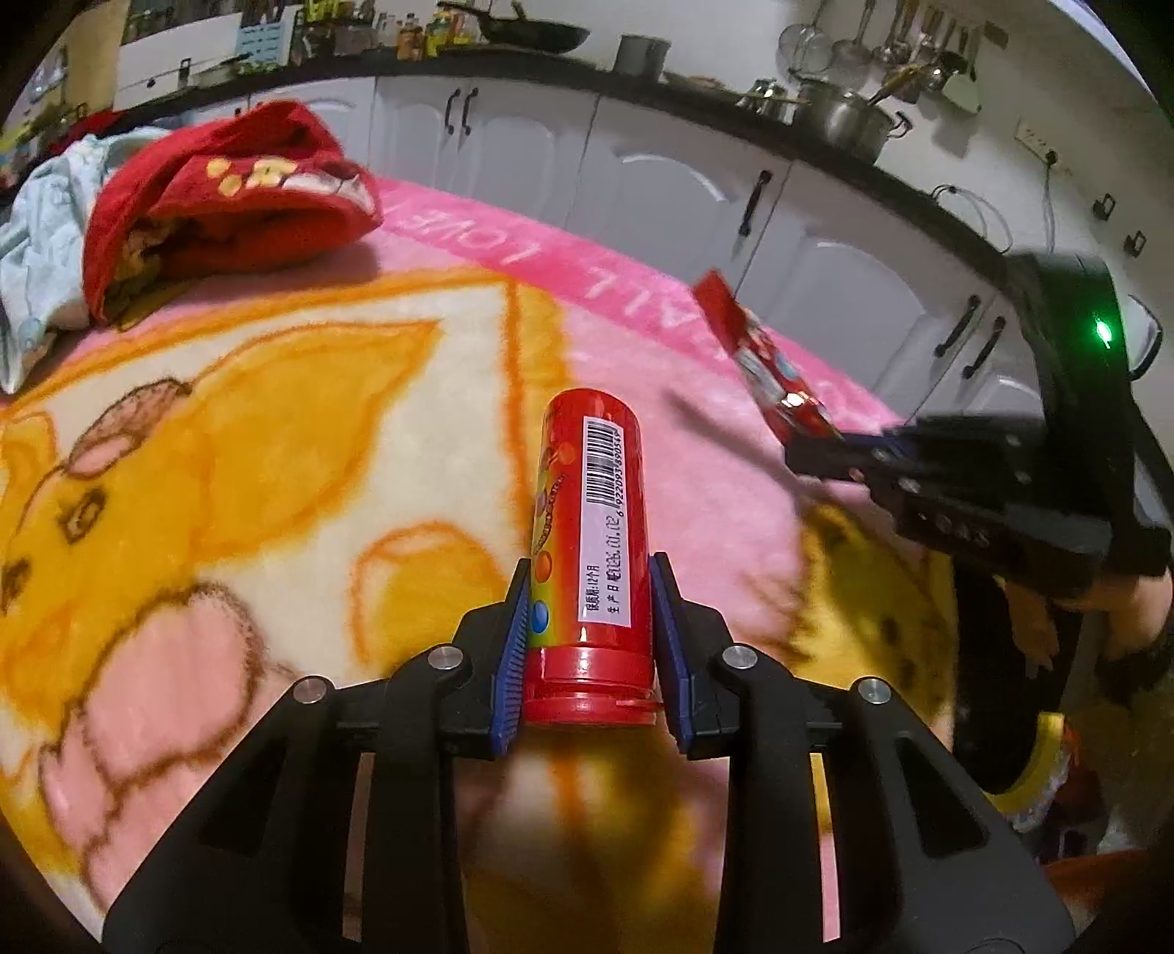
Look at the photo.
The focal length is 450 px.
> If things can only be pushed rightward in the camera's view, which of the torn red foil snack wrapper at (784, 398) or the red candy tube at (588, 654) should be pushed to widen the gap between them?
the torn red foil snack wrapper
> To crop this photo so the red candy tube at (588, 654) stays in but the torn red foil snack wrapper at (784, 398) is cut off, which side should I trim from, left or right?
right
> If detections are sorted by top-left-origin y in ascending order, which comes first, the torn red foil snack wrapper at (784, 398) or the red candy tube at (588, 654)?
the torn red foil snack wrapper
> Would the red candy tube at (588, 654) need a longer hook than the torn red foil snack wrapper at (784, 398) to pull it in to the camera?
no
